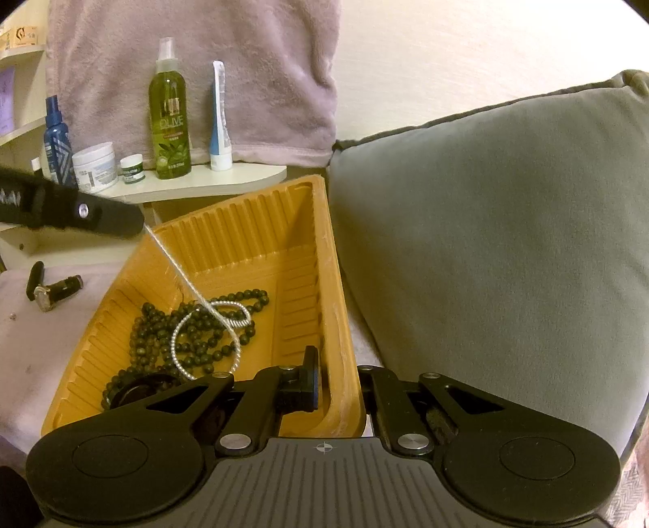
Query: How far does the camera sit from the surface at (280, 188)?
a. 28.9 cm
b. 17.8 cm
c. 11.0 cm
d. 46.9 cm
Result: a. 28.9 cm
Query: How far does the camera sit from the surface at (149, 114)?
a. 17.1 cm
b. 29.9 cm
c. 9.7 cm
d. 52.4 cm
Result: b. 29.9 cm
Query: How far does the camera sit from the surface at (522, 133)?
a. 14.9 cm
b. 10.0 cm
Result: a. 14.9 cm
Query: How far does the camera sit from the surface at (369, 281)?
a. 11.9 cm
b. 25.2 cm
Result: b. 25.2 cm
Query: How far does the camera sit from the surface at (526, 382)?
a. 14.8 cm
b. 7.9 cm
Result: a. 14.8 cm
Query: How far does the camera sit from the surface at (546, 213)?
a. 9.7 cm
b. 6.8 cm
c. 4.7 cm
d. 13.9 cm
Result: d. 13.9 cm
